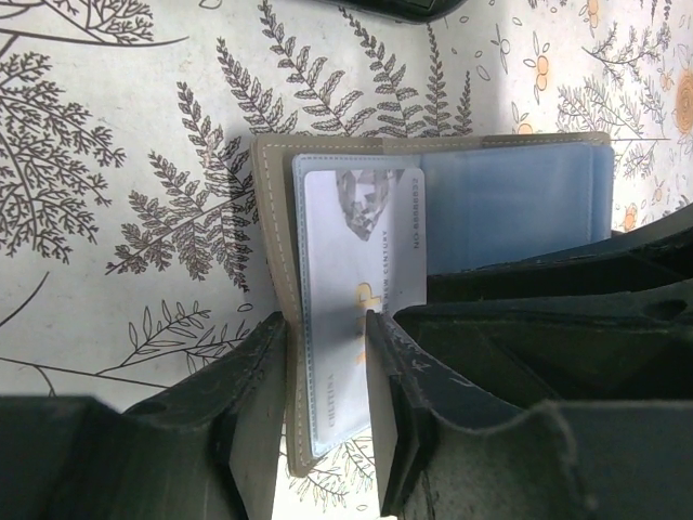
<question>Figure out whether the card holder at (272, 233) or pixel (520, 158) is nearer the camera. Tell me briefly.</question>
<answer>The card holder at (272, 233) is closer to the camera.</answer>
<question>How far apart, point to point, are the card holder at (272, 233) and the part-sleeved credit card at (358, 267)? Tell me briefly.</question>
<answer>31mm or so.</answer>
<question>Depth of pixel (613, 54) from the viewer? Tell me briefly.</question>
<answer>Close to 273mm.</answer>
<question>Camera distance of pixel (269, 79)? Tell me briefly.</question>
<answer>Pixel (269, 79) sits about 142mm away.</answer>
